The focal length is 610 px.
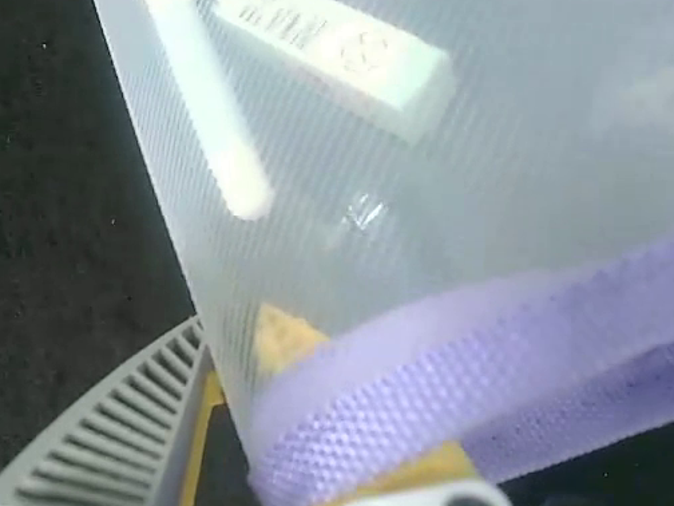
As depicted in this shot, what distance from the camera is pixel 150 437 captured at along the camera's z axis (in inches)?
3.14

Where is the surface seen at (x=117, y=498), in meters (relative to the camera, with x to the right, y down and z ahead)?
(-0.025, 0.028, 0.070)

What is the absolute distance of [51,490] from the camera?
71mm

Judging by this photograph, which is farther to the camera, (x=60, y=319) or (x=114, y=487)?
(x=60, y=319)

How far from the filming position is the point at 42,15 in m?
0.210

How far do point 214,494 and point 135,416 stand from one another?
20.7 centimetres

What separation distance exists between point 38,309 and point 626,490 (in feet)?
0.838

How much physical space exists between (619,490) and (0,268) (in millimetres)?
267

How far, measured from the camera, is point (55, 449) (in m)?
0.077

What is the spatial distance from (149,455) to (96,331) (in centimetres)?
18.4

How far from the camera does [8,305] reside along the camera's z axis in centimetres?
24.0

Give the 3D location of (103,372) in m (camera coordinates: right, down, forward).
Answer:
(-0.097, 0.050, 0.250)

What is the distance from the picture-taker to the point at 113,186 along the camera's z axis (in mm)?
229

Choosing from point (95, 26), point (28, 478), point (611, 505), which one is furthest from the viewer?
point (611, 505)

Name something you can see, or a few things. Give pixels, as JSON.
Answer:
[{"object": "white stick", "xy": [209, 91]}, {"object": "pouch", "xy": [462, 184]}]

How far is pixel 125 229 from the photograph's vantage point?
0.767 ft

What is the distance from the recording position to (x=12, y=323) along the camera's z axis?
0.242 metres

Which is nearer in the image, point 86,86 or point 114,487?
point 114,487
